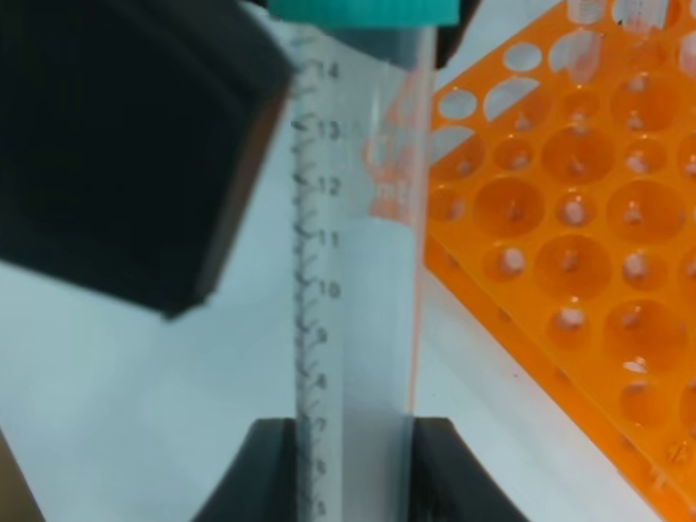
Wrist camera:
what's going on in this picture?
a dark gripper is holding a clear plastic tube with number markings and a teal cap over a white surface, with an orange rack full of round holes off to the right.

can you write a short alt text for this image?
a gripper holds a clear graduated tube with a teal cap beside an orange rack.

What's the camera depth reading for the orange test tube rack seen at [590, 284]? No need to be exact. Tell me briefly.
Roughly 0.31 meters.

Say how far the orange test tube rack seen at [590, 284] is from the surface at [651, 203]. No need to be exact. Tell me briefly.
0.04 meters

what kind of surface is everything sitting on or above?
a plain, pale white surface

